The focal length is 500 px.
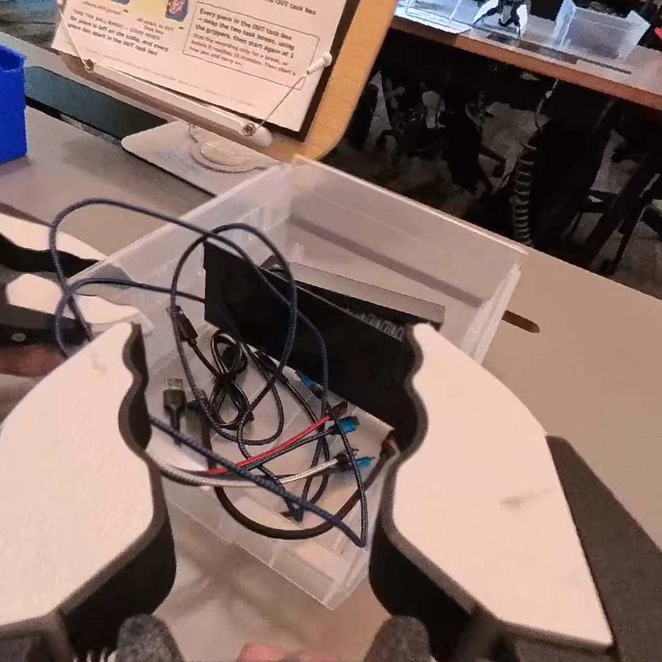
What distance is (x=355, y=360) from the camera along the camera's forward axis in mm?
336

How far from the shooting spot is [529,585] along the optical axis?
6.7 centimetres

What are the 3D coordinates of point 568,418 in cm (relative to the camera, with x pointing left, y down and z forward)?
(-19.1, 7.5, 43.6)

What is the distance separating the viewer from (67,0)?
50.0 cm

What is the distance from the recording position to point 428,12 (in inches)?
65.26

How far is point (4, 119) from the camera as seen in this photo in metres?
0.492

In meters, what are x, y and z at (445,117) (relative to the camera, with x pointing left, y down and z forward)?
(-0.455, -0.877, 2.214)

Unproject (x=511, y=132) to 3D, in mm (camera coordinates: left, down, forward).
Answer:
(-1040, -1169, 3216)

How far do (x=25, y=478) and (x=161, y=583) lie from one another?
1.08 inches

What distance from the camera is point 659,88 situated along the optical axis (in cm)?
147.7

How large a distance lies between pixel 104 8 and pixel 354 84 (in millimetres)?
268

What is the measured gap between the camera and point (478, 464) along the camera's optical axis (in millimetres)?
86

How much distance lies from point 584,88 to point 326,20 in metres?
1.317

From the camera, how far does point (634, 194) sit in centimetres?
188.4

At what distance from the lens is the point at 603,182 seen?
281.6 centimetres
